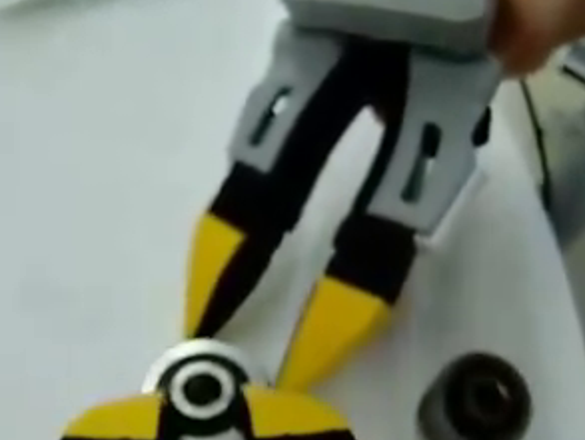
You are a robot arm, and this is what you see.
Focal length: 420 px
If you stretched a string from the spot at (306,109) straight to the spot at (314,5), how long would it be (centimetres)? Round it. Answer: about 4 centimetres
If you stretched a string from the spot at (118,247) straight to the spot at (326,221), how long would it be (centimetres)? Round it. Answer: about 10 centimetres
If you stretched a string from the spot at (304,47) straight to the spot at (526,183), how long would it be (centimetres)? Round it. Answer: about 19 centimetres
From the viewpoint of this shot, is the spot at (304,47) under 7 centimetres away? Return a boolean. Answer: false
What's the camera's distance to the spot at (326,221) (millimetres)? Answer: about 217 millimetres
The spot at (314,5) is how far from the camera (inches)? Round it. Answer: about 5 inches
